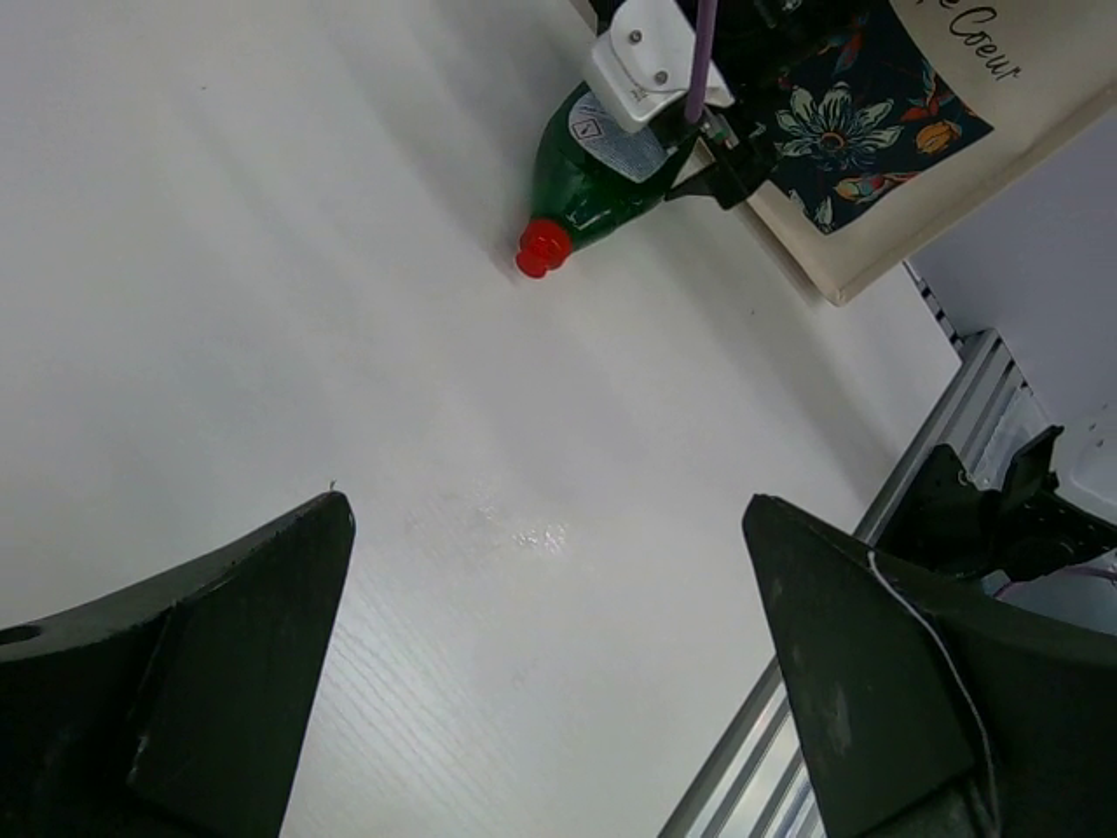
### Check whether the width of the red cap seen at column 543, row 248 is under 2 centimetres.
no

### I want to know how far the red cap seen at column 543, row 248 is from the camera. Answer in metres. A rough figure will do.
0.40

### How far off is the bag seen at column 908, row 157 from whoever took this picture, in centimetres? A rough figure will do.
46

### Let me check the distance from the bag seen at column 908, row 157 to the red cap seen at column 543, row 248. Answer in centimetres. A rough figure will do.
27

